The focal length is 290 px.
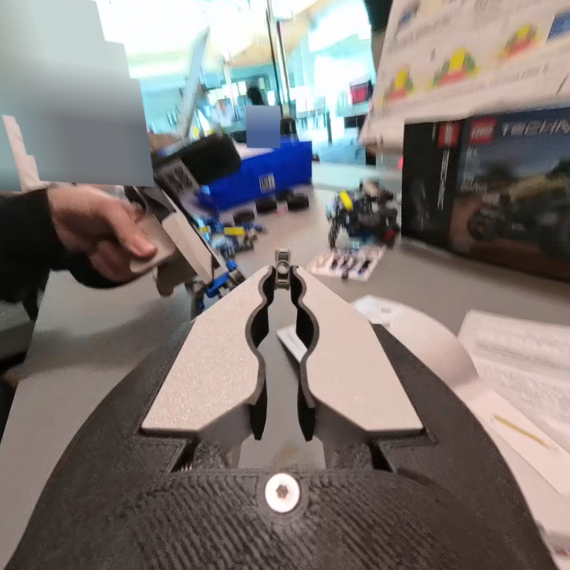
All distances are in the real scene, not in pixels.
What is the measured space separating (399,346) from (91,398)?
0.874ft

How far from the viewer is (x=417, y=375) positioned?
76 mm

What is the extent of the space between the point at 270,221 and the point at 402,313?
0.371 meters

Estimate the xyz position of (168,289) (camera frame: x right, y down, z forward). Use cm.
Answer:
(-10.3, 0.5, 25.2)

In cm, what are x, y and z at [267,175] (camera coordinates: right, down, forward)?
(-4.2, -26.0, 69.1)

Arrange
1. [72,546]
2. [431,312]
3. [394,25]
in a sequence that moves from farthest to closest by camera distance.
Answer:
1. [394,25]
2. [431,312]
3. [72,546]

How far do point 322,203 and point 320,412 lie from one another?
561mm

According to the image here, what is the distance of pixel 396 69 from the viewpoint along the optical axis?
1.502 ft

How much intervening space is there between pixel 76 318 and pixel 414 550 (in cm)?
43.5

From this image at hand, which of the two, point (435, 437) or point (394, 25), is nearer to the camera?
point (435, 437)

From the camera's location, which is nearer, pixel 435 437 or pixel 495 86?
pixel 435 437

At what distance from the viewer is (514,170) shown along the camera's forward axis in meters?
0.253

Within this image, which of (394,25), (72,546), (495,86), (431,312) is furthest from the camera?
(394,25)

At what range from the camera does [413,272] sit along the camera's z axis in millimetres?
317

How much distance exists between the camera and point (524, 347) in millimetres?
204

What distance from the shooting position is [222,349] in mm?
83

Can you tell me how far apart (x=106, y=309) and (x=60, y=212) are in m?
0.160

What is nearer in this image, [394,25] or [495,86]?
[495,86]

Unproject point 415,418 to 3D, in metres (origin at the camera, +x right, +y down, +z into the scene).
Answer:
(0.030, 0.031, 0.065)

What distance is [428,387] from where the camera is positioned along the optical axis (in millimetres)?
72

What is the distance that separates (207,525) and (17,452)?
26.4 centimetres

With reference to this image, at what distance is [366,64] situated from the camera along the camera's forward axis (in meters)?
4.728

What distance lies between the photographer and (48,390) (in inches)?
10.21
